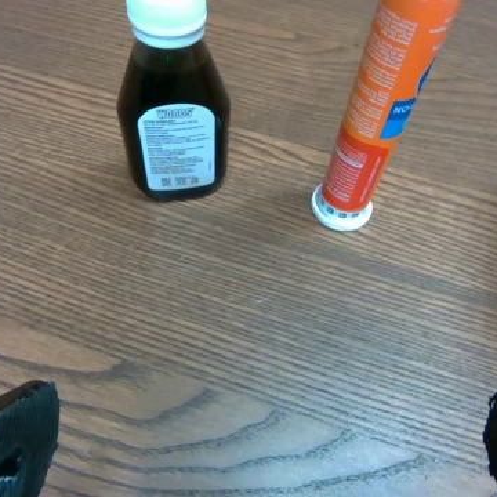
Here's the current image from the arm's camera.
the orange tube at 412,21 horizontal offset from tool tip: right 2 in
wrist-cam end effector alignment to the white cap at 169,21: left 1 in; up 3 in
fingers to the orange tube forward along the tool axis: 4 in
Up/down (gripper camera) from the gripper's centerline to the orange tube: up
